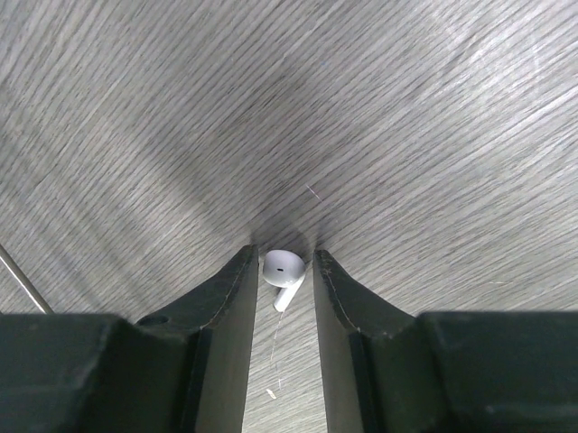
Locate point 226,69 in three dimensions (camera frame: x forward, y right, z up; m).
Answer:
(0.120, -0.022, 0.050)

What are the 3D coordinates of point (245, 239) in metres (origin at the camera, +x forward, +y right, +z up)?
(0.151, -0.019, -0.010)

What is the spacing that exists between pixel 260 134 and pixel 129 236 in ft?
0.257

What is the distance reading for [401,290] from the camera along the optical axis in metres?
0.152

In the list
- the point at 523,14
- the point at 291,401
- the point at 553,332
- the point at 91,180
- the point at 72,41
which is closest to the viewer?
the point at 553,332

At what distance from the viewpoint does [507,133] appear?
118 mm

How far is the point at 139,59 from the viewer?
0.122 meters

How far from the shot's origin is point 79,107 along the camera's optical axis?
13.3cm

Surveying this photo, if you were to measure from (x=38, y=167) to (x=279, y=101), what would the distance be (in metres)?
0.107

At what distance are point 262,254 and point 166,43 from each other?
8.8 centimetres

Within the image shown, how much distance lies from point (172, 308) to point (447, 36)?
11.1cm

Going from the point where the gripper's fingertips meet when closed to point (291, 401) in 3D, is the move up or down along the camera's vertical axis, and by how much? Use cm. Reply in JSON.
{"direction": "down", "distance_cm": 8.6}

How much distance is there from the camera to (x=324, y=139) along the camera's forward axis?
12.7cm

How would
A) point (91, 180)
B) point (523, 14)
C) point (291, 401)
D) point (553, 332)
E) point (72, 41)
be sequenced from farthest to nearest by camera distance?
point (291, 401) → point (91, 180) → point (72, 41) → point (523, 14) → point (553, 332)

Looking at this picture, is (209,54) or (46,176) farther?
(46,176)

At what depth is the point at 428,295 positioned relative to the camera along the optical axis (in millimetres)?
152

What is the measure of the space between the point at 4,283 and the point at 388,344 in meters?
0.215

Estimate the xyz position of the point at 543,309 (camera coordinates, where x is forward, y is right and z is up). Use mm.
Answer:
(151, 109, -41)

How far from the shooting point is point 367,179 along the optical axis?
13.1 centimetres

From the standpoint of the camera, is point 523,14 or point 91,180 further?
point 91,180

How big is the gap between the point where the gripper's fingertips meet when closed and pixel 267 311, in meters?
0.034

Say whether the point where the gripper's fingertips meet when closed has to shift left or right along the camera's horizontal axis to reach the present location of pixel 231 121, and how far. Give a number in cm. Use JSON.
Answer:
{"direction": "left", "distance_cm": 1.9}

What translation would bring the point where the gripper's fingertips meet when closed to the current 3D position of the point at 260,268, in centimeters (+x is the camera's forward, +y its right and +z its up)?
(0.8, -1.0, -0.5)

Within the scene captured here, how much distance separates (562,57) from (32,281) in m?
0.241

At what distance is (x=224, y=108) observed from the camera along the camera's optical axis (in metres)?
0.126

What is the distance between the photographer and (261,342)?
178 mm

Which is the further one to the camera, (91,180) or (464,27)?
(91,180)
